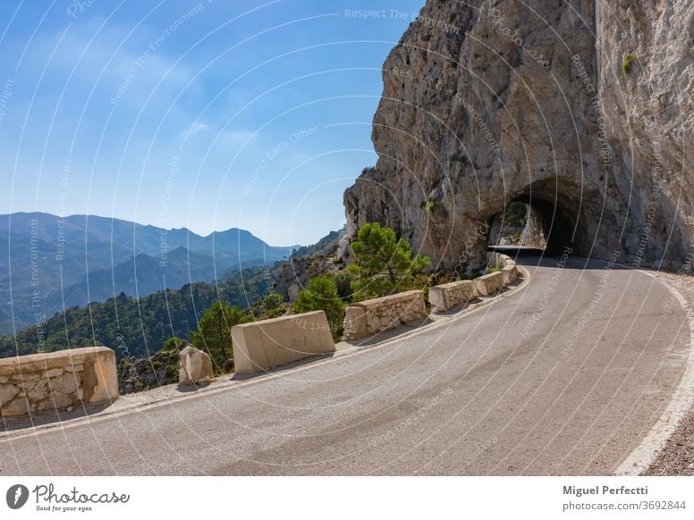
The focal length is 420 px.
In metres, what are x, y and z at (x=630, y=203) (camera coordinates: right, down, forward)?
(16.83, -3.36, 24.96)

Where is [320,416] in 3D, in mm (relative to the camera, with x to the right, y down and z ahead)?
(-324, 1934, 5179)

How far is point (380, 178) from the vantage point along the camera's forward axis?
60.0m

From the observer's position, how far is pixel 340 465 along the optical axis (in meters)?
3.85

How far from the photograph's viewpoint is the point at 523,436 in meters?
4.18

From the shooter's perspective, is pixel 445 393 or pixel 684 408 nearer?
pixel 684 408

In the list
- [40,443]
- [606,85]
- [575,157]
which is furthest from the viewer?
[575,157]

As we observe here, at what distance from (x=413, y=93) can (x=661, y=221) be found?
3288 cm

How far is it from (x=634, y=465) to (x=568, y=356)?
3826 millimetres

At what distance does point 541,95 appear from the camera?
31858mm

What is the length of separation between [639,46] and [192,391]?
22283 millimetres

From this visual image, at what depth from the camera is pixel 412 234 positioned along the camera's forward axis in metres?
49.9

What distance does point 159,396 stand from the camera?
6771 mm

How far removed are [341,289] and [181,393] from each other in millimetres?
49290

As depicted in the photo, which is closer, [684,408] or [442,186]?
[684,408]

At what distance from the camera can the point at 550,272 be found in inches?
863

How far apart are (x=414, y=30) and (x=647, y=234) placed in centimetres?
3680

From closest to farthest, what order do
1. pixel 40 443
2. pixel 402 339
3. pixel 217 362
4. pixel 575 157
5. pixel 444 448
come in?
1. pixel 444 448
2. pixel 40 443
3. pixel 402 339
4. pixel 575 157
5. pixel 217 362

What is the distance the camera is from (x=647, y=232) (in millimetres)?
22829

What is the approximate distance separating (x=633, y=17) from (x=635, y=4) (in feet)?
1.61

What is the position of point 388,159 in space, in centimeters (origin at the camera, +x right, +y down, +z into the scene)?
(573, -1383, 5783)

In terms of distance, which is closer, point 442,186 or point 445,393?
point 445,393

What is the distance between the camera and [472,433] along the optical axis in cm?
432
